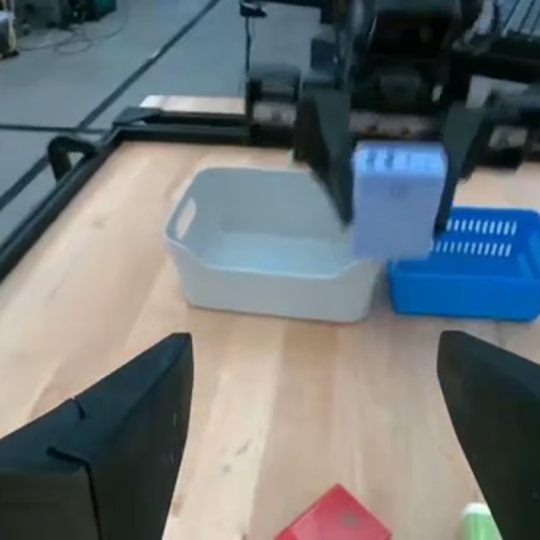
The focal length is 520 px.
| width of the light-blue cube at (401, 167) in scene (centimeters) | 4.3 |
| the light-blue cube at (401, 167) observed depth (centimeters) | 25.9 |
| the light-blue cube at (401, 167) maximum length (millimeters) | 62 |
